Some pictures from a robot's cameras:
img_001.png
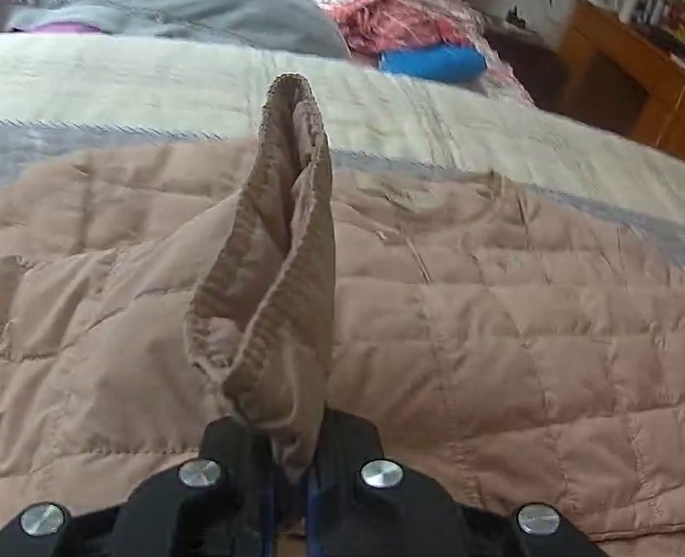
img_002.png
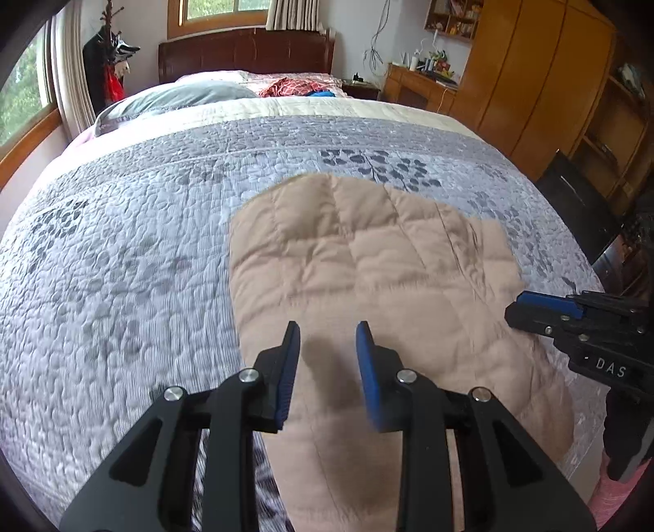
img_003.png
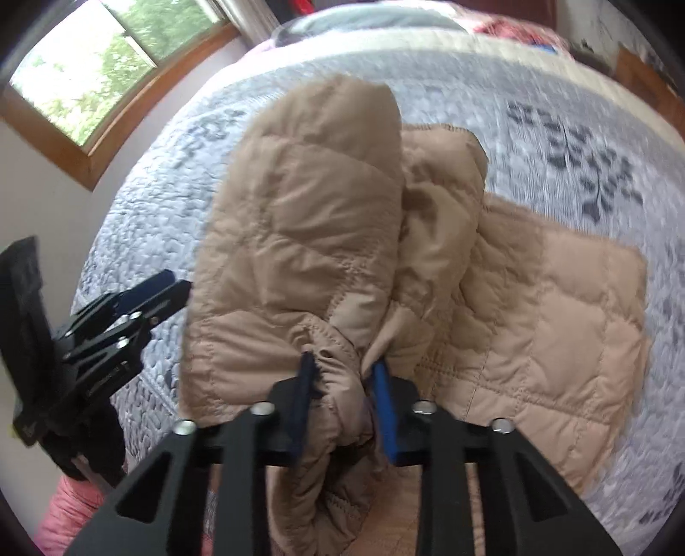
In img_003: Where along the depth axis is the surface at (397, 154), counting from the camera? 0.122 m.
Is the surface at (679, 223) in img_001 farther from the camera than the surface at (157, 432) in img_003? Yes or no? Yes.
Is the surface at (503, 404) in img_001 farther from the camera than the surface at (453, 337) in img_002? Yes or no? Yes.
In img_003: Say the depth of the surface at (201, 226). 0.286 m.
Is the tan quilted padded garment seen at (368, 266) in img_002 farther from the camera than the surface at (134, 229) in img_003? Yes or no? No.
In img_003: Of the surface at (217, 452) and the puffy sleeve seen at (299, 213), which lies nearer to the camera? The surface at (217, 452).
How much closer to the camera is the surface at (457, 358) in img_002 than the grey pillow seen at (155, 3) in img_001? 0.555 m.
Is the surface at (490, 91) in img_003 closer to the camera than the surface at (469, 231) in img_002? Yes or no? No.
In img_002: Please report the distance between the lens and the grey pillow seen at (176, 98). 0.645 m.
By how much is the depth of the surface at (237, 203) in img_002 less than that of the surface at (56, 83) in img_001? 0.105 m.
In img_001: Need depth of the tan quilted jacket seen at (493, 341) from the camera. 0.247 m.
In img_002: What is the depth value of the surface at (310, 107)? 0.520 m.
